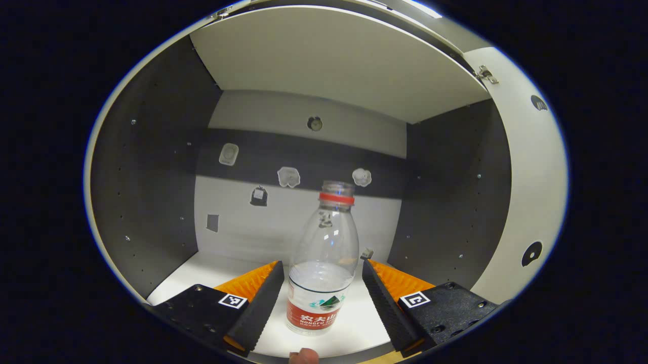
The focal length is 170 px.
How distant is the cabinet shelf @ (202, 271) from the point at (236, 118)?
36.2cm

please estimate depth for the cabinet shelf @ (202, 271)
20.4cm

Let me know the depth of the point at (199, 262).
22.8cm

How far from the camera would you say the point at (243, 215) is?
29.1cm

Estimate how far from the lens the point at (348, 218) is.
12.9cm

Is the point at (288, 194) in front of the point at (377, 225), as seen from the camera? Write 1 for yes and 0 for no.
1

